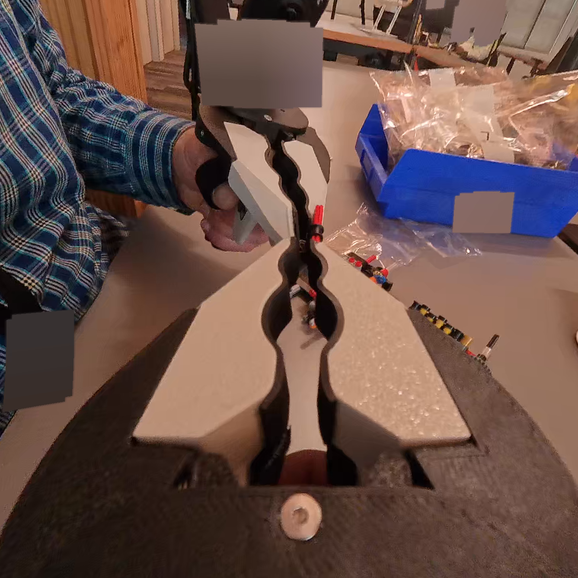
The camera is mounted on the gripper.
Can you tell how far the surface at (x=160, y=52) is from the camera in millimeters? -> 4354 mm
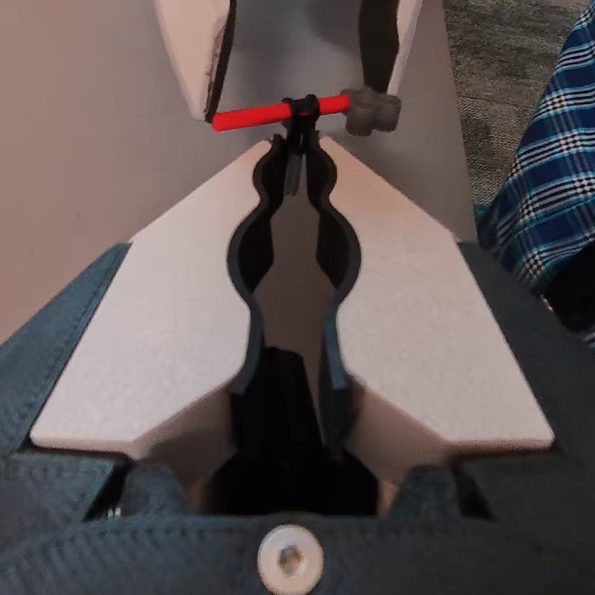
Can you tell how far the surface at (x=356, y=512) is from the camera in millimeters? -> 184 mm
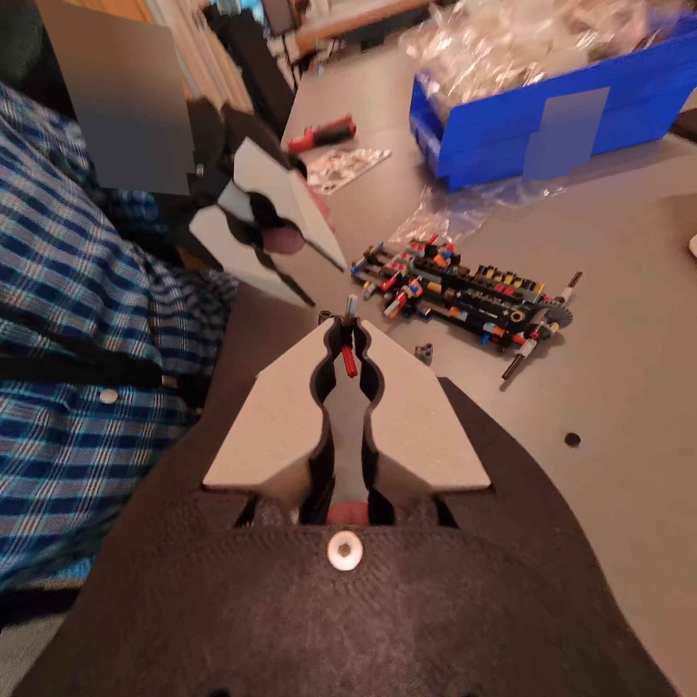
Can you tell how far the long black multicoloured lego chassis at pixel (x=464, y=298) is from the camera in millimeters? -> 247 mm
